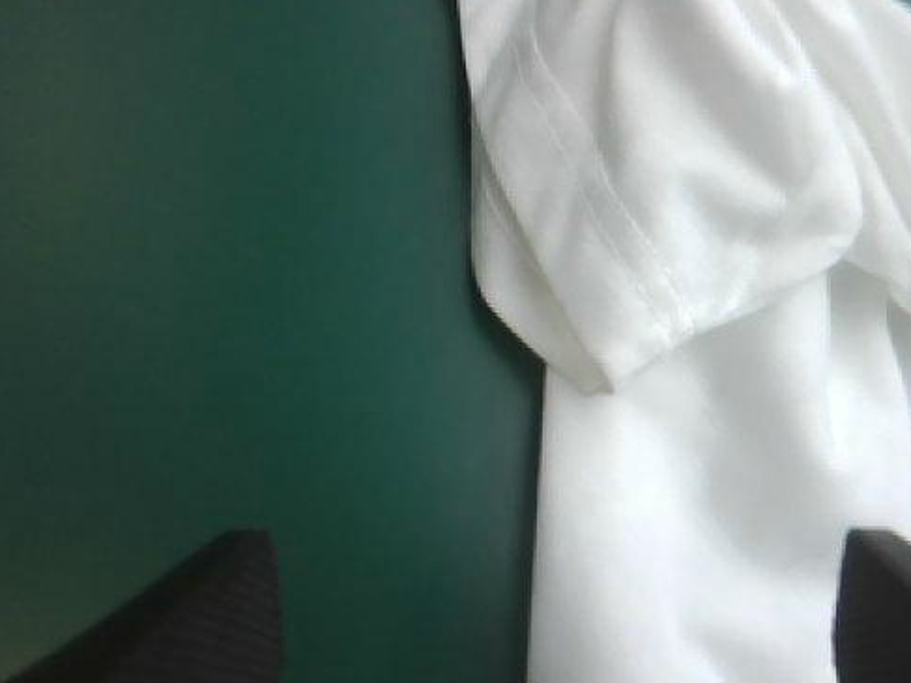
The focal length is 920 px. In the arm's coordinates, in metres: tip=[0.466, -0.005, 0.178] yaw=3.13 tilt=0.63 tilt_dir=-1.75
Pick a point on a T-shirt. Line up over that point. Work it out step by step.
T-shirt: pixel (764, 242)
Where the gripper would land: (513, 593)
Offset right in the image ≈ 0.057 m
Offset up in the image ≈ 0.077 m
Image right, in the arm's axes = (cos(yaw), sin(yaw)) = (cos(3.13), sin(3.13)) = (-1.000, 0.012)
Image up, in the arm's axes = (-sin(yaw), cos(yaw)) = (-0.012, -1.000)
Move = offset right · image right + offset up · image up = 0.057 · (-1.000, 0.012) + 0.077 · (-0.012, -1.000) = (-0.058, -0.076) m
Target = tip + move = (0.466, -0.005) + (-0.058, -0.076) = (0.408, -0.081) m
Length of the move = √((-0.058)² + (-0.076)²) = 0.096 m
Lined up already (within 0.02 m)? 0.096 ≥ 0.02, so no
